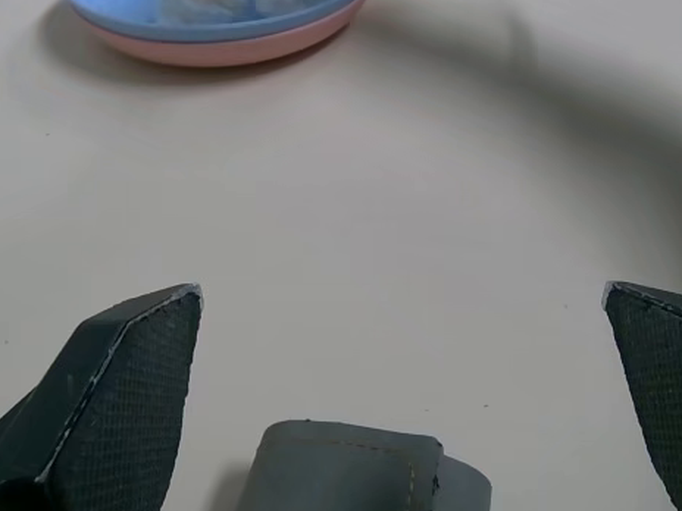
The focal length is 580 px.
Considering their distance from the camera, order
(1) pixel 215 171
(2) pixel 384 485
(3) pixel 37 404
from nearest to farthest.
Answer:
(3) pixel 37 404 < (2) pixel 384 485 < (1) pixel 215 171

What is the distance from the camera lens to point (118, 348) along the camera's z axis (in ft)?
0.235

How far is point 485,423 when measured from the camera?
0.182 metres

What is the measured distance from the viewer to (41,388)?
0.067 m

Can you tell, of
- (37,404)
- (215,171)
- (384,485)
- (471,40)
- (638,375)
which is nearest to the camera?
(37,404)

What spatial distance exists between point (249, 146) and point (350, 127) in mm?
50

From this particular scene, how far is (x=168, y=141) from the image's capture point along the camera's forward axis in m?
0.281

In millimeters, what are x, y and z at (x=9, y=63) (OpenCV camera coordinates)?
(-189, -110, 333)

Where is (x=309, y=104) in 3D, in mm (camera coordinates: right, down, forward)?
(-16, -77, 299)

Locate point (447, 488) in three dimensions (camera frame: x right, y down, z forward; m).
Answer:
(0.026, 0.056, 0.140)

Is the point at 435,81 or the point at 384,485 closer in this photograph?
the point at 384,485

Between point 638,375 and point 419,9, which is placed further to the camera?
point 419,9

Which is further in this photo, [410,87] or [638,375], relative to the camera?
[410,87]

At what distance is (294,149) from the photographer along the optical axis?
276 millimetres

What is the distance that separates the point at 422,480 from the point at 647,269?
13.9 centimetres

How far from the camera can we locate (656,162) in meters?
0.269

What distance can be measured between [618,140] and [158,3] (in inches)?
10.68

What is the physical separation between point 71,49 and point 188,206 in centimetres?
16.3

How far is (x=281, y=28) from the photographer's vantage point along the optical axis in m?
0.300

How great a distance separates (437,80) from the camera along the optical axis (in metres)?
0.315

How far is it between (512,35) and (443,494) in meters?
0.292

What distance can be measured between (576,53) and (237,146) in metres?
0.205

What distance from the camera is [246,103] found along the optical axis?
0.985ft
